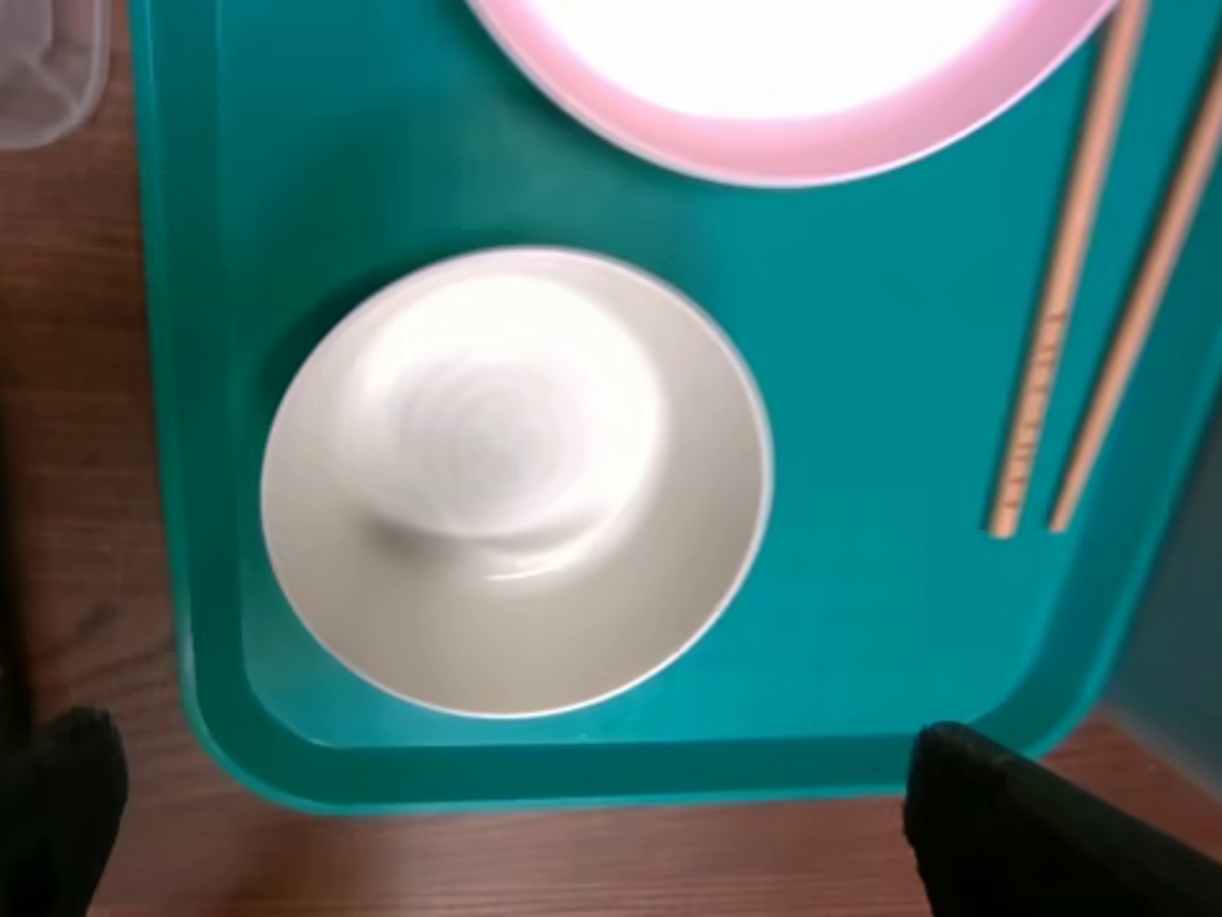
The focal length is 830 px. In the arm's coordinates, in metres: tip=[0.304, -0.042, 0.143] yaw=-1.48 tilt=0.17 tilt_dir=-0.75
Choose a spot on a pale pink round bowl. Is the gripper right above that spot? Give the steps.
Pale pink round bowl: at (831, 149)
Going straight down, the gripper lands at: (449, 408)
Offset right in the picture ≈ 0.098 m
Offset up in the picture ≈ 0.069 m
Picture right, in the arm's axes = (cos(yaw), sin(yaw)) = (cos(-1.48), sin(-1.48)) = (0.091, -0.996)
Picture up, in the arm's axes = (-sin(yaw), cos(yaw)) = (0.996, 0.091)
Move = offset right × picture right + offset up × picture up = 0.098 × (0.091, -0.996) + 0.069 × (0.996, 0.091) = (0.078, -0.091) m
Target = tip + move = (0.304, -0.042) + (0.078, -0.091) = (0.382, -0.133) m
Length of the move = √(0.078² + (-0.091)²) = 0.120 m
Lined up (within 0.02 m)? 0.120 ≥ 0.02, so no
